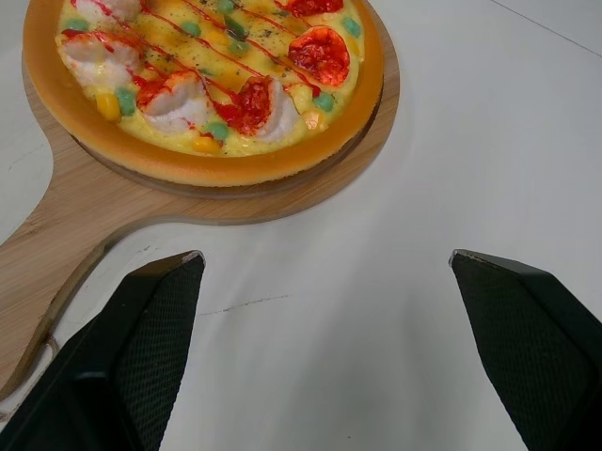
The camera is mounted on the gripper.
what depth is the pizza near column 208, row 76 at
Measure in centimeters. Format: JSON
Answer:
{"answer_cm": 16.6}
For this image, is the camera closer to the point at column 125, row 287 or not, when compared with the peel near column 86, row 201? Format: JSON
Answer:
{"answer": true}
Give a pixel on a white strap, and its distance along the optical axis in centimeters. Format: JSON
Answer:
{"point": null, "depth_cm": null}
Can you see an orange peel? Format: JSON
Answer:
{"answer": false}
does the point at column 460, row 117 sit closer to the lens than the point at column 277, row 221 does
Format: JSON
Answer:
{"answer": false}
